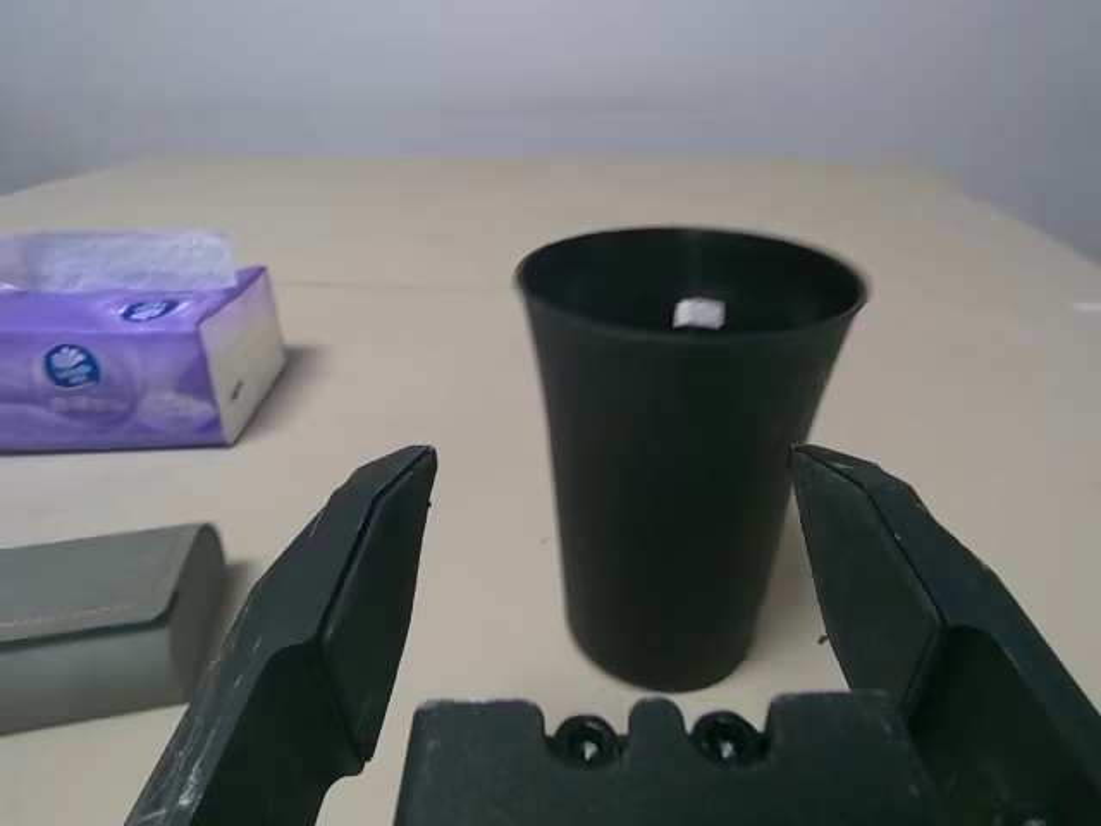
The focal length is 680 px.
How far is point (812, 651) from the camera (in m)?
0.211
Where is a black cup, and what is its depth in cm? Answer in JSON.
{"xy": [690, 343], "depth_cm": 13.0}
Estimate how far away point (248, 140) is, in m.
1.172
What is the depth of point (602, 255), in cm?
19.6
